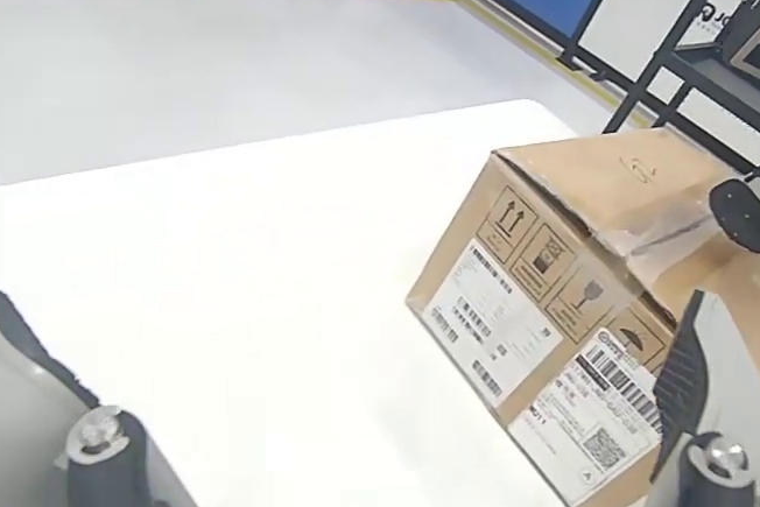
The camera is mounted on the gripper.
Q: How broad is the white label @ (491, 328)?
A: 3.8 inches
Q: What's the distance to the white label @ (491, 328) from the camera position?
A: 16.8 inches
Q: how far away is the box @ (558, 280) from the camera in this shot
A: 14.8 inches
